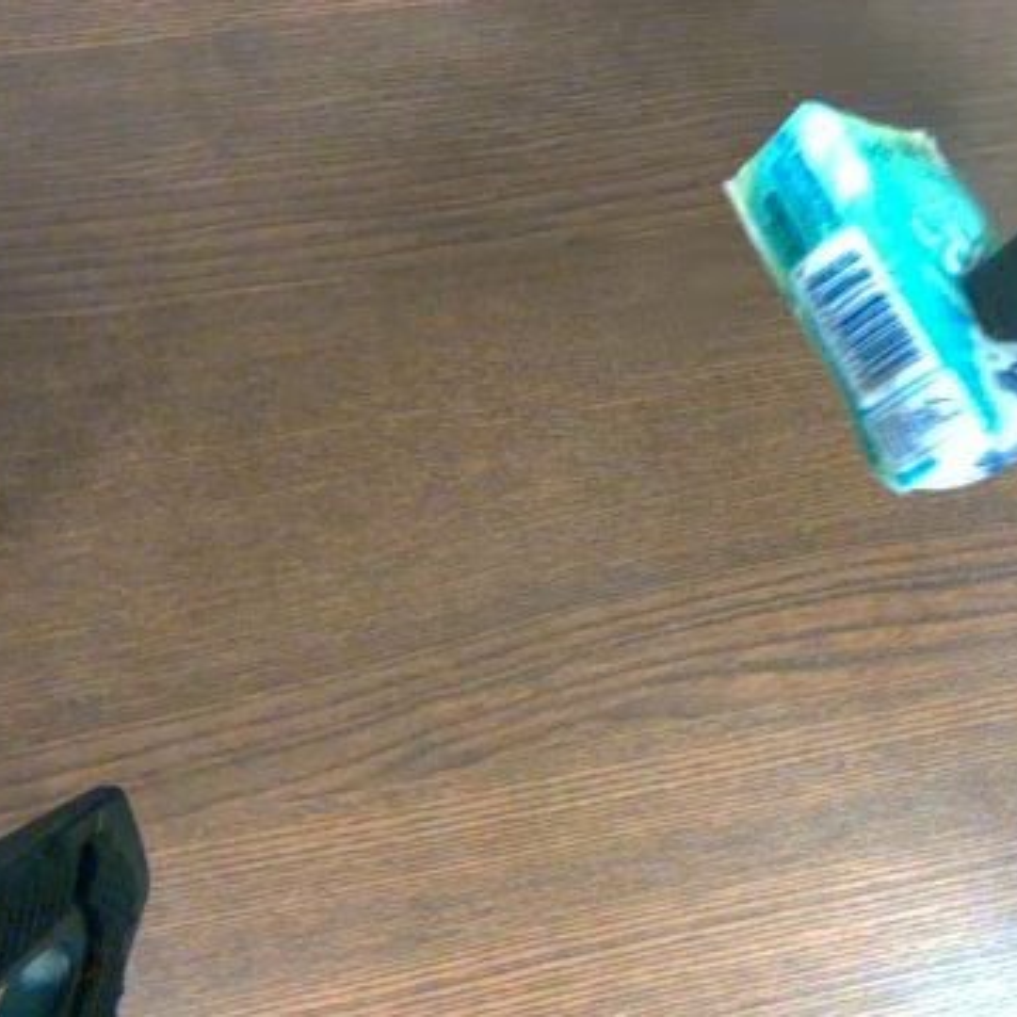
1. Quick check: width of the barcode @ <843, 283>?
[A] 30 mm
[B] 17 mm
[B]
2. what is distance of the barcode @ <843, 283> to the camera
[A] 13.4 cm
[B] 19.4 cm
[B]
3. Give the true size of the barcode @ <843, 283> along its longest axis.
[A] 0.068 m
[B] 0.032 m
[B]
